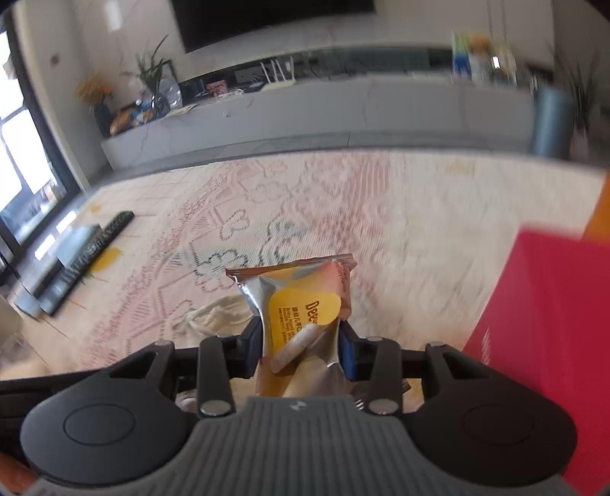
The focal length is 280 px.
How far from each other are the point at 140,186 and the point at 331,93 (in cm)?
119.1

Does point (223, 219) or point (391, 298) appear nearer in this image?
point (391, 298)

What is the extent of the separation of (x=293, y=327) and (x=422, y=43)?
1743mm

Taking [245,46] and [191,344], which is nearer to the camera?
[191,344]

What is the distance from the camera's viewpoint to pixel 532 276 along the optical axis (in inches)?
3.21

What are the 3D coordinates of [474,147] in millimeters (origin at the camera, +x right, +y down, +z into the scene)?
(888, -563, 1188)

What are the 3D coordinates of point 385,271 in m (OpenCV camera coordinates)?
(0.074, 0.012, 0.244)

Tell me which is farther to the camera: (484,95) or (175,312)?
(484,95)

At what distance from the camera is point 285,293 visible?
5.77 inches

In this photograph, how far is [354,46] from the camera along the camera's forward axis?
1.283 meters

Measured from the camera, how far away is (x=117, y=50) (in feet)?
4.594

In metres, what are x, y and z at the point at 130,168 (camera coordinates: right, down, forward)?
(-1.347, -0.707, 1.914)

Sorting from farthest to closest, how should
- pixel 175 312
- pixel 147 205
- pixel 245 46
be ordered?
pixel 245 46 > pixel 147 205 > pixel 175 312

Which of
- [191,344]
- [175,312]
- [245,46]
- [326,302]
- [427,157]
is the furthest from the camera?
[245,46]

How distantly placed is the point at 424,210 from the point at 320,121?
1.359m

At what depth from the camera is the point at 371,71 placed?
1358 mm

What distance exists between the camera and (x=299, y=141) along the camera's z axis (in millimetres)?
1499

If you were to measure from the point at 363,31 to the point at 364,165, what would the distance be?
141.9 cm

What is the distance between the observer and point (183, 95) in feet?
5.524

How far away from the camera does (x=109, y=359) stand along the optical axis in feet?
0.734

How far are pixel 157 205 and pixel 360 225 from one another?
327 millimetres

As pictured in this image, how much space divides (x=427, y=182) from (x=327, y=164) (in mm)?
146

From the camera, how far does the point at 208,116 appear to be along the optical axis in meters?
1.550
